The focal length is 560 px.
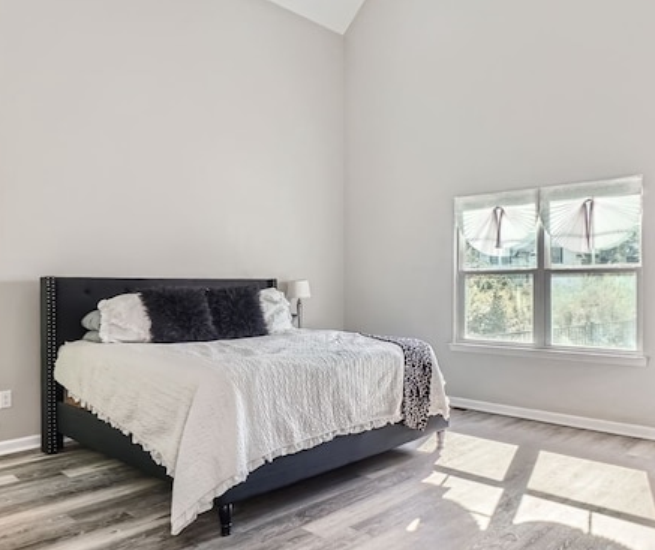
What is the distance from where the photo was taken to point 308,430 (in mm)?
2842

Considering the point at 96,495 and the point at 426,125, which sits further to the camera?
the point at 426,125

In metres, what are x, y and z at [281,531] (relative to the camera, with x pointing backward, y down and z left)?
(-2.52, 1.17, 0.22)

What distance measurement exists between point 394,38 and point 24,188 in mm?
3869

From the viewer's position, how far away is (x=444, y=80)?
5385 mm

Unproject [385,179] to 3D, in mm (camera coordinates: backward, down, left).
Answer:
(-5820, -988, -588)

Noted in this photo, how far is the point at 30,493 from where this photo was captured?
2.86 meters

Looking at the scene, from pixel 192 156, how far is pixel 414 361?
2.56 meters

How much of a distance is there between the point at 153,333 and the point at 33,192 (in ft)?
4.22

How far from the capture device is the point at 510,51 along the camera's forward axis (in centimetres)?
499

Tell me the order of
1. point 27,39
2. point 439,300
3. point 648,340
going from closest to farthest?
point 27,39 < point 648,340 < point 439,300

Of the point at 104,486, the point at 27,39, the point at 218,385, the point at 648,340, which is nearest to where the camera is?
the point at 218,385

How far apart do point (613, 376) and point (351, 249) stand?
2.76 m

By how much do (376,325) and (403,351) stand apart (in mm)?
2279

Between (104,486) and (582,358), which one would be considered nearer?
(104,486)

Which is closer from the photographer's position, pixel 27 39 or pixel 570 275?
pixel 27 39

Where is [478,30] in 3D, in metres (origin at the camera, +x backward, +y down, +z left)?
(-5.16, -2.20, -1.35)

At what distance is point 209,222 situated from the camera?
15.9ft

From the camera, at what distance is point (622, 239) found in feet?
14.7

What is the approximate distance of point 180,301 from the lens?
3883 millimetres

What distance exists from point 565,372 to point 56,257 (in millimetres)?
4059

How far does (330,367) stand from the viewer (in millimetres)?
3019

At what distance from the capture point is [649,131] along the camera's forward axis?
170 inches
